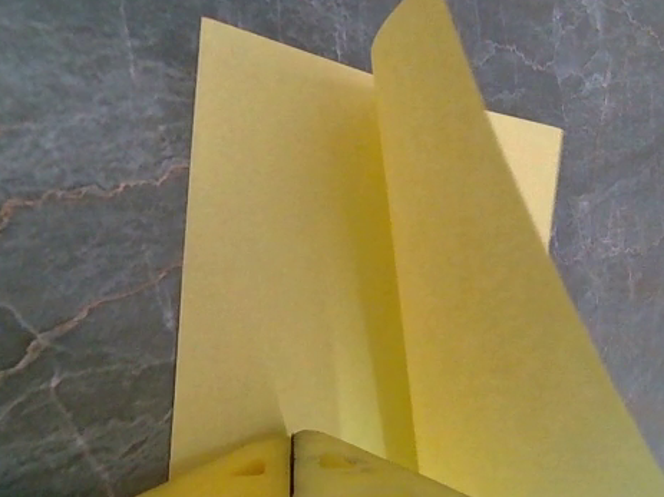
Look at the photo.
The spot at <237, 394> is how far from the camera, in centimeters? No need to be exact. Number only.
9
Which of the spot at <135, 22> or the spot at <607, 90> is the shorter distance from the camera?
spot at <135, 22>
Say how far the spot at <376, 179> is from the spot at <201, 234>. [centimeters] No need to be exact. Number only.
4
